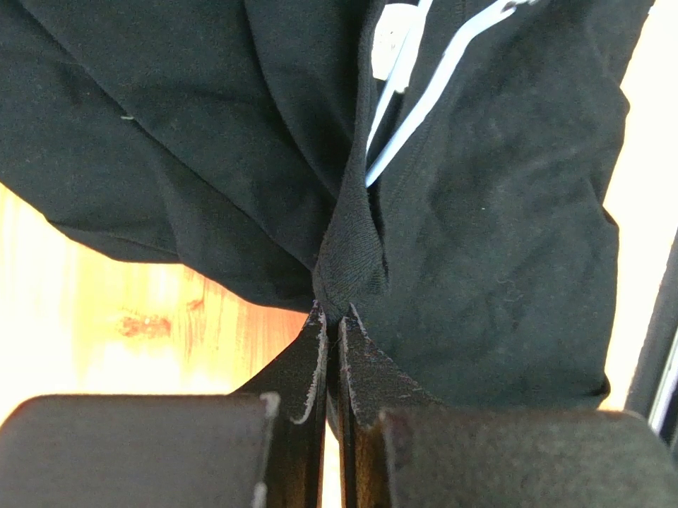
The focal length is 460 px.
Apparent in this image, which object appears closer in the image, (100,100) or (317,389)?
(317,389)

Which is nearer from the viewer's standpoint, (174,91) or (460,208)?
(174,91)

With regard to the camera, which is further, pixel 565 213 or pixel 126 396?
pixel 565 213

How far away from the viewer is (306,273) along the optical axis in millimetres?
214

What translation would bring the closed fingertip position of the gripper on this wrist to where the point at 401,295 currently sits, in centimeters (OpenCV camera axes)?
(3.0, -0.1, 6.2)

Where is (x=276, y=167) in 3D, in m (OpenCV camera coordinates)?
(-0.027, -0.037, 0.199)

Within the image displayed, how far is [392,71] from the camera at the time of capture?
0.552 ft

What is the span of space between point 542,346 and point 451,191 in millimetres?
87

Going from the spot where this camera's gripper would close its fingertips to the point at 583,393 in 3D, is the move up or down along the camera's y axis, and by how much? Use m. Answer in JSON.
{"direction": "down", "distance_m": 0.049}

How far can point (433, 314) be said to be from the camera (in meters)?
0.21

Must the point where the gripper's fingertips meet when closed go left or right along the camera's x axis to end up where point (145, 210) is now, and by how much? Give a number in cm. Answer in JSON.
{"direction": "left", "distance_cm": 8.4}

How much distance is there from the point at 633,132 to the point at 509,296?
0.398 ft

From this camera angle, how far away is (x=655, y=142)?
0.25 meters

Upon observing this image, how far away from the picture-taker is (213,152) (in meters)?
0.19

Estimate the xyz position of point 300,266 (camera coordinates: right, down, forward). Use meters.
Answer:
(-0.018, 0.006, 0.212)

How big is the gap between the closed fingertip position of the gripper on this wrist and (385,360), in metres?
0.05

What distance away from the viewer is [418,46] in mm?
172

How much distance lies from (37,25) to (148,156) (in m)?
0.06

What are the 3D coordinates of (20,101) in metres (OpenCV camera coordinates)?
(-0.120, -0.058, 0.171)

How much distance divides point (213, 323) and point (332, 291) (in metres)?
0.13

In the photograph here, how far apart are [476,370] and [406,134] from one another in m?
0.12

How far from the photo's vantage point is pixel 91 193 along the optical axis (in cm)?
19.5

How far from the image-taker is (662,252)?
26.2cm

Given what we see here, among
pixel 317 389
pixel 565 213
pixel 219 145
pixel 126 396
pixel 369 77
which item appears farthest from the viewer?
pixel 565 213

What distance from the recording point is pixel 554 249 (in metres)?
0.22

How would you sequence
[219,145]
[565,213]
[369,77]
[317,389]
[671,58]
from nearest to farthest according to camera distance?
[317,389]
[369,77]
[219,145]
[565,213]
[671,58]

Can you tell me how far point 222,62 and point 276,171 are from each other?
0.05 meters
